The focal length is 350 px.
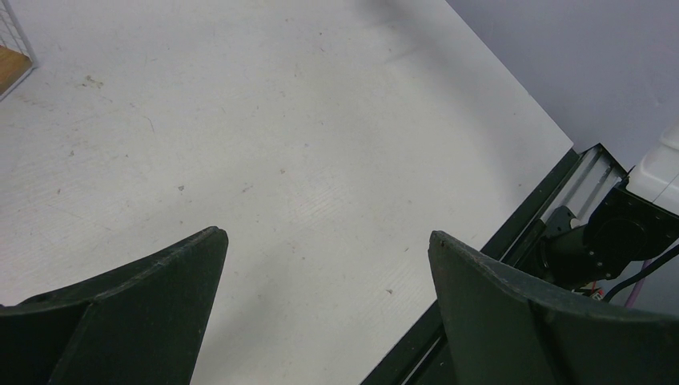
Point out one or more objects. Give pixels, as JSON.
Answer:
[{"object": "shelf", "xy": [11, 56]}]

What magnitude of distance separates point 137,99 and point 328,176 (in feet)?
0.633

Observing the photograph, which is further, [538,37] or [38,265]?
[538,37]

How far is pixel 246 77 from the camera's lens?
1.228 feet

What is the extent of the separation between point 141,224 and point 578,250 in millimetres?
429

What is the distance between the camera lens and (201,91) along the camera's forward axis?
345 millimetres

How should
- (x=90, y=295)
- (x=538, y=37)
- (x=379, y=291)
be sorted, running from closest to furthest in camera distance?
(x=90, y=295)
(x=379, y=291)
(x=538, y=37)

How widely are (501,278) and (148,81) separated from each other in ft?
1.153

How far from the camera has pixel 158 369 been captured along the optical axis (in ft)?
0.316

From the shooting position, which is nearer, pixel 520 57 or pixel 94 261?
pixel 94 261

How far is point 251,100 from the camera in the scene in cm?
36.4

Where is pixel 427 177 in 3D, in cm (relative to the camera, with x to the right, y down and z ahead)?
(10.8, -2.3, 41.5)

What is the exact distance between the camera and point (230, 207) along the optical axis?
1.003ft

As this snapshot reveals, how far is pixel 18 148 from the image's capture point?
0.261 metres

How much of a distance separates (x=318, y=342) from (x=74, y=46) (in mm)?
343

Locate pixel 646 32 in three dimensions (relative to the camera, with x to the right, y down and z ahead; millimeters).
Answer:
(430, -229, 477)

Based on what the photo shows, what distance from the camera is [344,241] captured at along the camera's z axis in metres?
0.335

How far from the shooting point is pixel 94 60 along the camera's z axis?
1.032ft
